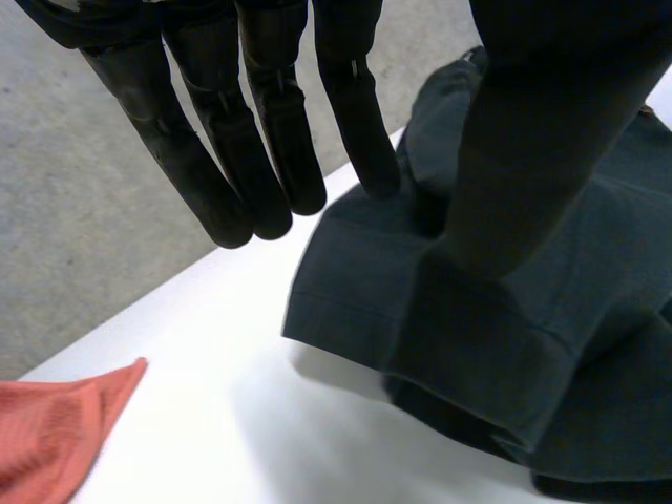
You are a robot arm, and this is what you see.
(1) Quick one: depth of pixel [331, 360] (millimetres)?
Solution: 329 mm
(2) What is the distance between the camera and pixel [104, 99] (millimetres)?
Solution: 565 mm
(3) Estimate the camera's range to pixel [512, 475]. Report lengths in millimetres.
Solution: 209 mm
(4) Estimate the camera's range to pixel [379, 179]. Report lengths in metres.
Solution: 0.155 m
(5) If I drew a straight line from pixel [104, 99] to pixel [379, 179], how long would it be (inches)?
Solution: 22.1 in
